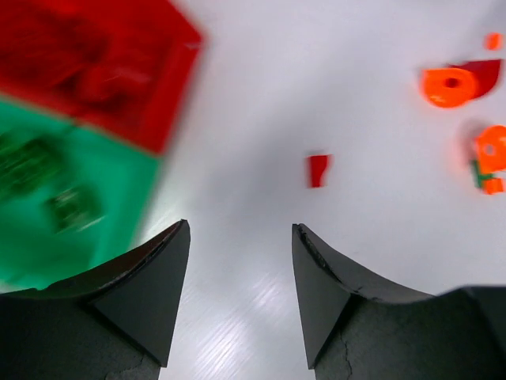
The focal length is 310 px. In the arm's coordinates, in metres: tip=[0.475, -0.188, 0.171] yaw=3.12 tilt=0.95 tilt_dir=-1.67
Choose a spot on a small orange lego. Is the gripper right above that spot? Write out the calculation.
Small orange lego: pixel (448, 87)
Spot straight below the gripper: (230, 219)
Gap right in the picture ≈ 0.228 m
Gap up in the picture ≈ 0.142 m
Picture right, in the arm's axes = (cos(yaw), sin(yaw)) = (cos(3.12), sin(3.12)) = (-1.000, 0.022)
Picture up, in the arm's axes = (-sin(yaw), cos(yaw)) = (-0.022, -1.000)
Move = gap right · picture right + gap up · picture up = 0.228 · (-1.000, 0.022) + 0.142 · (-0.022, -1.000) = (-0.231, -0.137) m
Goal = tip + move = (0.475, -0.188) + (-0.231, -0.137) = (0.244, -0.325) m
Length of the move = √((-0.231)² + (-0.137)²) = 0.269 m
Lined up (within 0.02 m)? 0.269 ≥ 0.02, so no
